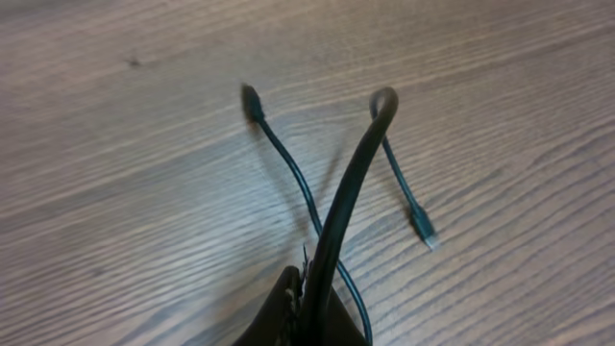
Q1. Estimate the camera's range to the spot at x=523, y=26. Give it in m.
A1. approx. 0.295 m

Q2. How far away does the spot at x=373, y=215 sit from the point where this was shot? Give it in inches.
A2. approx. 9.2 in

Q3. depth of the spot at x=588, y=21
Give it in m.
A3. approx. 0.305 m

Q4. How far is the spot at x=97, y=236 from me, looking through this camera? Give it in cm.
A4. approx. 21.0 cm

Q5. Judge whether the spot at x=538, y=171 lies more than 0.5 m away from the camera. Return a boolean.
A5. false

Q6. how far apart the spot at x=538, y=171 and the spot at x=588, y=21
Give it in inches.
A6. approx. 7.0 in

